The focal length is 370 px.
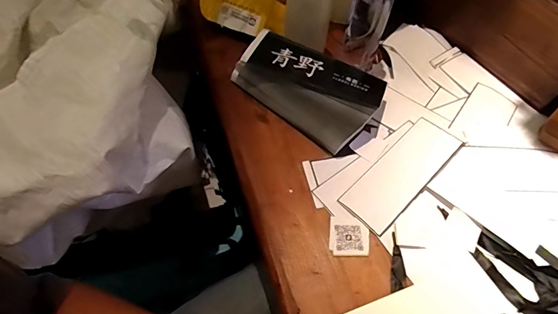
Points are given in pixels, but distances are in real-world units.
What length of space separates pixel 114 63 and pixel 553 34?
0.614m

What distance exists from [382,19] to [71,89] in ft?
1.401

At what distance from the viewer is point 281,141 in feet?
1.794

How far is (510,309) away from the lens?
42.8 centimetres

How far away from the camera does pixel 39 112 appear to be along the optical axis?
1.452ft

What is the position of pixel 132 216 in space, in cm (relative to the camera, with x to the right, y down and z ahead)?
(-29.1, 11.7, 73.4)

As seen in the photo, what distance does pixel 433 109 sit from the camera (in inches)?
23.29

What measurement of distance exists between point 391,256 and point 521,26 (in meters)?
0.417

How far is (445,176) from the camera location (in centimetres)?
51.6

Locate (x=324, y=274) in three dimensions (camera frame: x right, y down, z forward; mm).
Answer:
(56, 142, 449)

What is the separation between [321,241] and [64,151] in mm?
326

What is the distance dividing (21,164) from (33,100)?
3.20 inches

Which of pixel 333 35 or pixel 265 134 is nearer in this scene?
pixel 265 134

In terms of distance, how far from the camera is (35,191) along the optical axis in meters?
0.423

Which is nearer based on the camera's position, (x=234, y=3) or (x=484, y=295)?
(x=484, y=295)

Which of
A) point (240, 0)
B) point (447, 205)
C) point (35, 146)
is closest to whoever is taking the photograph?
point (35, 146)

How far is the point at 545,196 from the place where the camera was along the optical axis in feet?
1.656

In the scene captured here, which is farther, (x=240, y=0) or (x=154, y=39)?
(x=240, y=0)

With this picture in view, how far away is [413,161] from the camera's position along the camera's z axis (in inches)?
20.87

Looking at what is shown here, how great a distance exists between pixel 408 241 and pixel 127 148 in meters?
0.374

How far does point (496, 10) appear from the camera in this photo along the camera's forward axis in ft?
1.961

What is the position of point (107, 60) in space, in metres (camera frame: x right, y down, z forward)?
(-0.213, -0.120, 0.460)

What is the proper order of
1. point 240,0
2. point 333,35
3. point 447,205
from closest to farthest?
point 447,205 < point 240,0 < point 333,35
